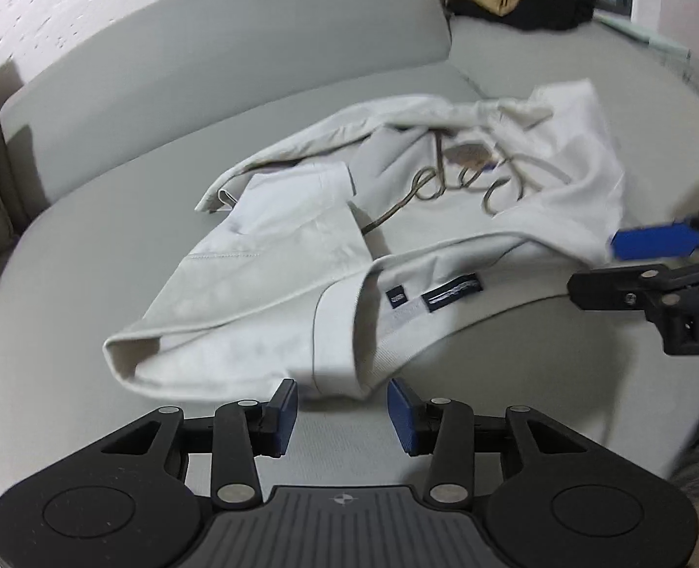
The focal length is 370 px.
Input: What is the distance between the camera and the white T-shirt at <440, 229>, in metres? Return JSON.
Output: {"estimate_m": 0.239}
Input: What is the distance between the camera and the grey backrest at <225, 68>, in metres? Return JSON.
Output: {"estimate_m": 0.476}
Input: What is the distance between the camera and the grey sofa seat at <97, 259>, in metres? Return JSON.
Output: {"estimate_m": 0.322}
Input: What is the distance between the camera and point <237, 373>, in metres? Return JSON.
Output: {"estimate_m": 0.167}
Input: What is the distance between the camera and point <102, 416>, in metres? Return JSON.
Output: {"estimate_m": 0.195}
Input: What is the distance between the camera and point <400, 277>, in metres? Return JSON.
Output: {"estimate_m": 0.189}
